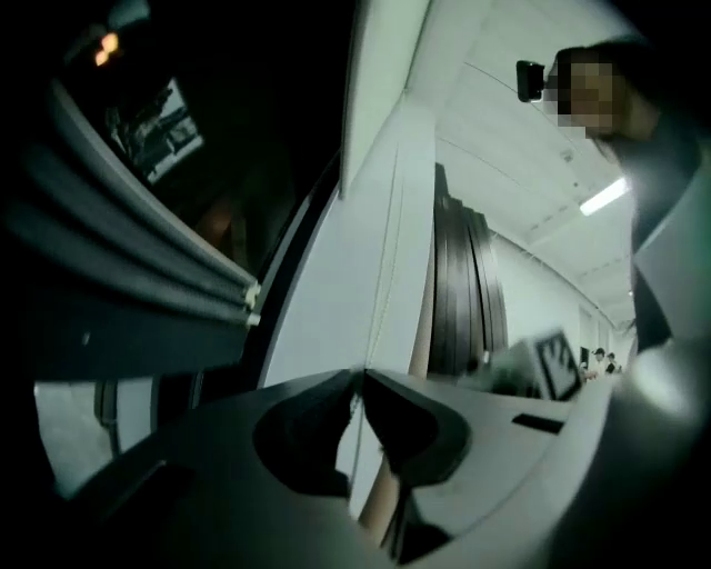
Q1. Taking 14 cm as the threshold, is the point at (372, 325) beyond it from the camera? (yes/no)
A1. yes

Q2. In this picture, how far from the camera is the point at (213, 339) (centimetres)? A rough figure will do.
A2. around 17 cm

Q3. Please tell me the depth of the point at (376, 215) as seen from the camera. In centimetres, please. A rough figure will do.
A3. around 36 cm

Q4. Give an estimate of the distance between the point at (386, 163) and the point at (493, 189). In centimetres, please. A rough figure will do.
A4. around 191 cm

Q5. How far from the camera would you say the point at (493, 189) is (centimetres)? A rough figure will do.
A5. around 143 cm

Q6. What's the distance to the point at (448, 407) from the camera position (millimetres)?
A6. around 50 mm

